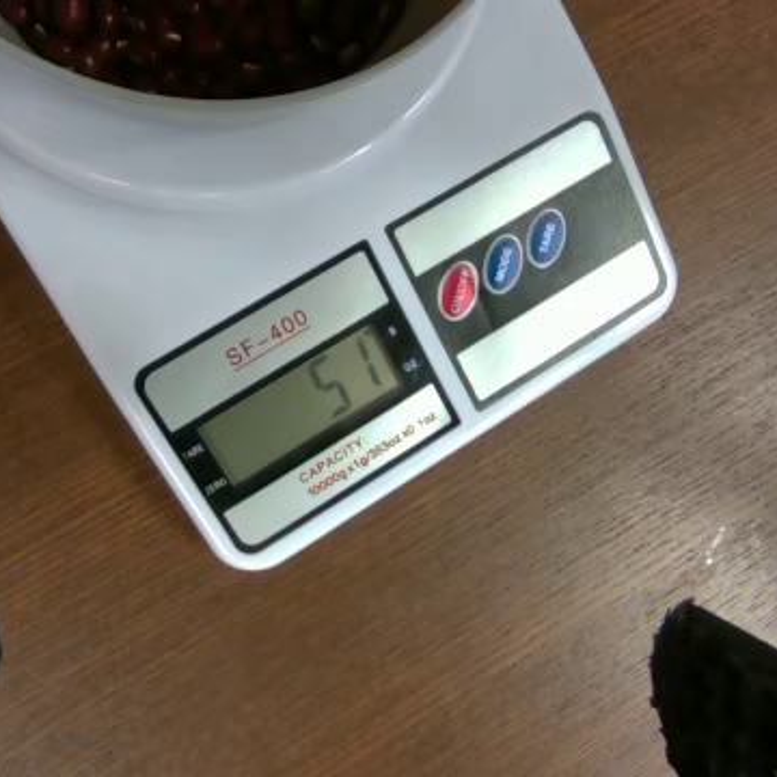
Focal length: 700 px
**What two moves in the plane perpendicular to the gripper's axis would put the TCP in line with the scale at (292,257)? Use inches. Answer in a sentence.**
The alignment correction needed for the scale at (292,257) in the end effector's frame is 0.4 inches to the left and 1.0 inches up.

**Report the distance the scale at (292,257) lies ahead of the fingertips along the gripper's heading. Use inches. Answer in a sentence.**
The remaining forward travel before the fingers are even with the scale at (292,257) is 3.9 inches.

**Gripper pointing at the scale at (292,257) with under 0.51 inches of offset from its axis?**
no

